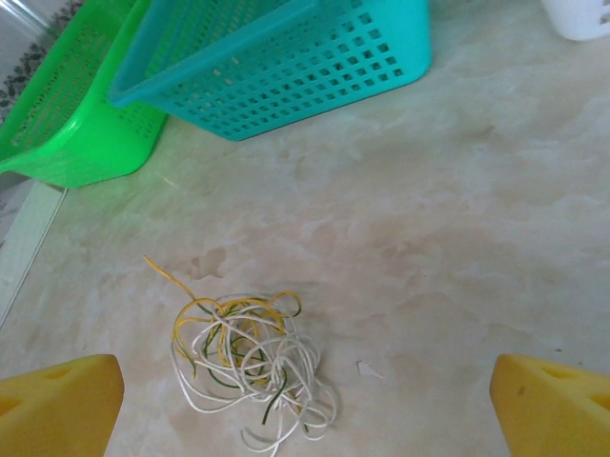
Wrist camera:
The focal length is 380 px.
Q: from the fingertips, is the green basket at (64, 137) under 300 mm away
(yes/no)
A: no
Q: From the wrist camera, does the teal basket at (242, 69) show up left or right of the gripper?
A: I'm going with left.
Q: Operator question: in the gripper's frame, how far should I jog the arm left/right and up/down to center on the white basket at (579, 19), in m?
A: You'd move 0.144 m to the right and 0.088 m up.
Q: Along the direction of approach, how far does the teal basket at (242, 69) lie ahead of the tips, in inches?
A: Close to 8.0 in.
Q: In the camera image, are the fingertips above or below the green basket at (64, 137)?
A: The fingertips appear below the green basket at (64, 137) in the camera image.
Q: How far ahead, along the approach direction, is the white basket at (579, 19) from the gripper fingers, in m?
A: 0.156 m from the fingertips.
